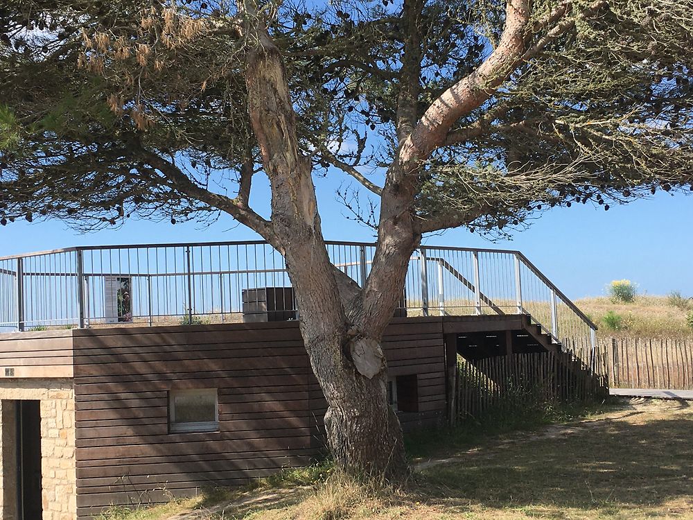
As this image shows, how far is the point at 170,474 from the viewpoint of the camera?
11297 mm

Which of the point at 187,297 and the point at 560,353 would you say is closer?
the point at 187,297

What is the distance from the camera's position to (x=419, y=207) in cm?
990

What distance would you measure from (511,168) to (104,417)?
7.25 meters

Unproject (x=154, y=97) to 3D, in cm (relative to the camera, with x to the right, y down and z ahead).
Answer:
(-260, -220, 988)

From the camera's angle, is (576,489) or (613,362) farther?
(613,362)

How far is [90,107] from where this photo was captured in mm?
8609

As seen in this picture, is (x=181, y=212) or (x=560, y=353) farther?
(x=560, y=353)

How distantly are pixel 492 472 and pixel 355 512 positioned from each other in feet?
9.98

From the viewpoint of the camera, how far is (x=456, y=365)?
14.5 metres

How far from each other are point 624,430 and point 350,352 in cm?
735

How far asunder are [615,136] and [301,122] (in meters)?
5.05

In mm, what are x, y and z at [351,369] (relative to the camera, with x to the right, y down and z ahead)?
(67, 1419, 9430)

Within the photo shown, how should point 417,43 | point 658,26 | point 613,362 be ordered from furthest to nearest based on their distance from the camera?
point 613,362
point 417,43
point 658,26

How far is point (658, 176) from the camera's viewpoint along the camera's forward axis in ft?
29.1

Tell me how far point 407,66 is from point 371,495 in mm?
6309

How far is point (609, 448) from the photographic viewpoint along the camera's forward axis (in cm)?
1250

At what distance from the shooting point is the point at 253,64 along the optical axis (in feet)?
30.7

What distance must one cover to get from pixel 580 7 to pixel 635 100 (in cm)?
156

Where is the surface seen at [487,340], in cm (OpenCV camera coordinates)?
(328, 186, 1700)

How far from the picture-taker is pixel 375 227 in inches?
408

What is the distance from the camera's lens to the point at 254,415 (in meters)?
11.5

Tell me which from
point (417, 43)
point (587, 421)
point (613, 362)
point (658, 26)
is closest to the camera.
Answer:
point (658, 26)
